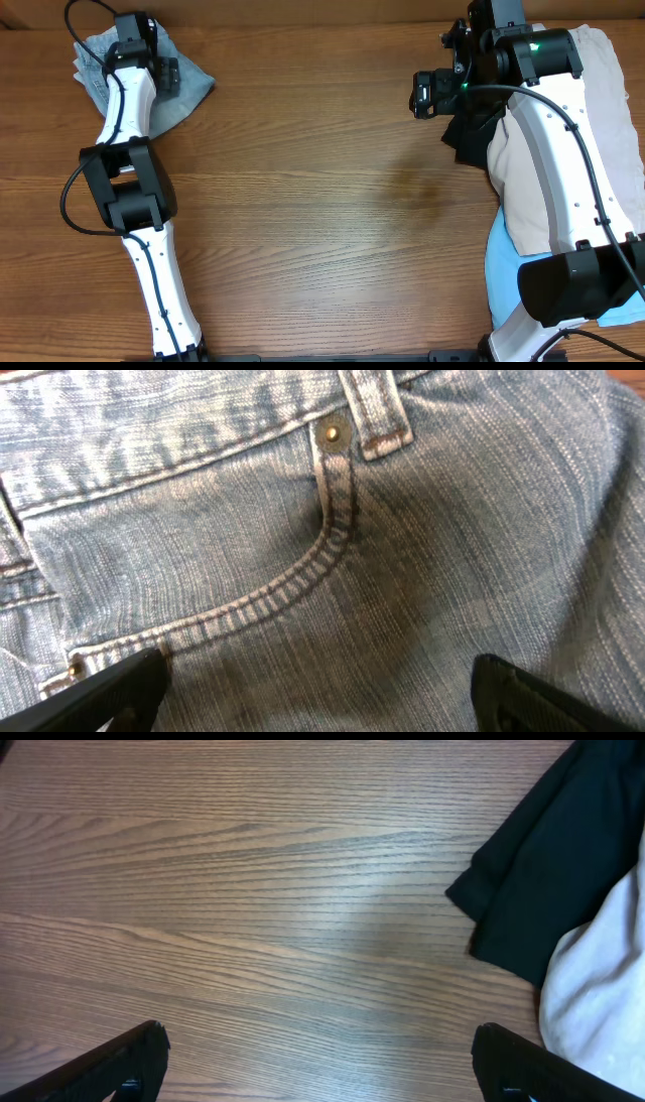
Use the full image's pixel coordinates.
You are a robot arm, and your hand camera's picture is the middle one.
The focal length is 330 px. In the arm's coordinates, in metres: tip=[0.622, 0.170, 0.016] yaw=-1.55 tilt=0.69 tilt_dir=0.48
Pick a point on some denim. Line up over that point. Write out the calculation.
Denim: pixel (333, 561)
Where the gripper would land: (334, 660)
Offset right in the picture: about 0.001 m
Offset up in the picture: about 0.033 m
Picture right, in the arm's axes = (cos(yaw), sin(yaw)) = (cos(-1.55), sin(-1.55)) = (0.021, -1.000)
Picture up, in the arm's axes = (-sin(yaw), cos(yaw)) = (1.000, 0.021)
Move = offset right * picture right + offset up * picture up = 0.001 * (0.021, -1.000) + 0.033 * (1.000, 0.021) = (0.033, 0.000) m
Goal = tip + move = (0.622, 0.170) + (0.033, 0.000) = (0.655, 0.170) m
Length of the move = sqrt(0.033^2 + 0.000^2) = 0.033 m
Lined up before the move (within 0.02 m)? 0.033 >= 0.02, so no
